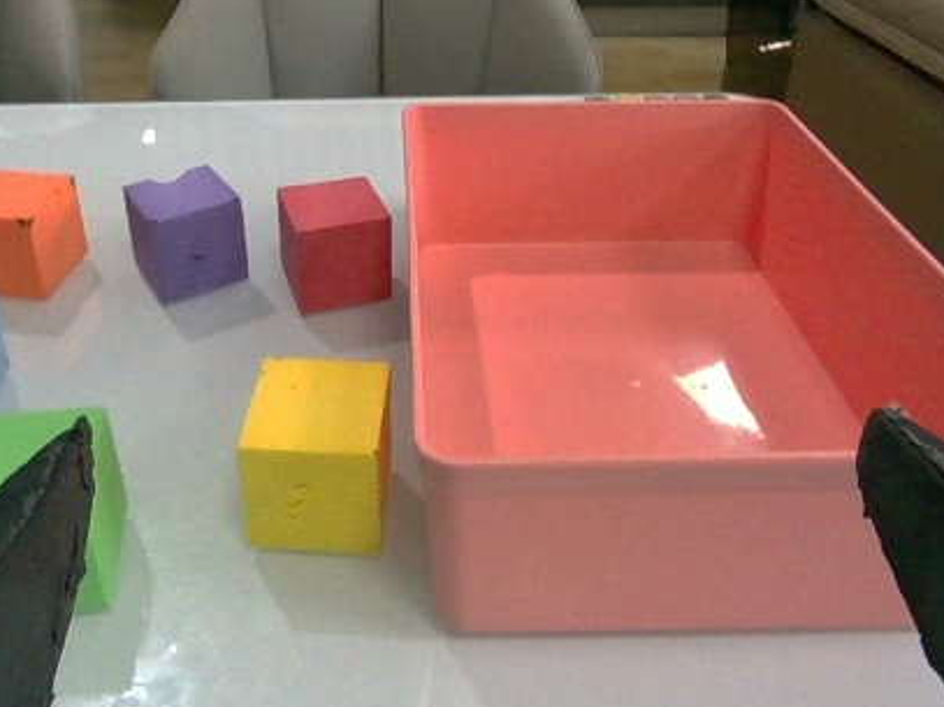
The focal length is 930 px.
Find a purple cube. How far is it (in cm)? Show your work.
Pixel: (184, 221)
Endpoints: (175, 182), (204, 290)
Size in pixels = √((204 - 175)² + (290 - 182)²) = 112 px
Real size ≈ 7.1 cm
Depth = focal length · real size / size in pixels = 930 · 7.1 / 112 = 59.0 cm
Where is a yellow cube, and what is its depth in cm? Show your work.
Pixel: (318, 432)
Endpoints: (312, 550), (316, 360)
Size in pixels = √((316 - 312)² + (550 - 360)²) = 190 px
Real size ≈ 8.5 cm
Depth = focal length · real size / size in pixels = 930 · 8.5 / 190 = 41.6 cm
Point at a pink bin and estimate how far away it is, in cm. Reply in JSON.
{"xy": [669, 304], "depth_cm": 57.8}
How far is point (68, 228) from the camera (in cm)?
61.1
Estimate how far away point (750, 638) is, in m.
0.38
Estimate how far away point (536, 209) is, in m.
0.63
